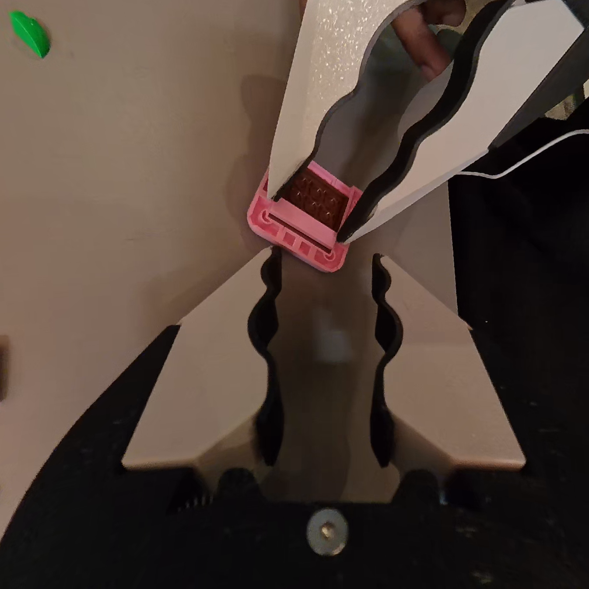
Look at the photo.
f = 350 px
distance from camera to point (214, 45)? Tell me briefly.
Roughly 15.9 cm.
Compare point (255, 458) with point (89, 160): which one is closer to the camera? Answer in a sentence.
Point (255, 458) is the nearer one.
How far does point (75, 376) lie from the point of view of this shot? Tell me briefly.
Maybe 11.8 cm.
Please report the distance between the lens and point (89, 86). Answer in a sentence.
It's about 13.3 cm away.
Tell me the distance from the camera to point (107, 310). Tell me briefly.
Close to 12.5 cm.
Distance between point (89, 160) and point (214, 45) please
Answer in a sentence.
They're about 7.8 cm apart.
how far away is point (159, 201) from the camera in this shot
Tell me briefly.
Roughly 13.8 cm.
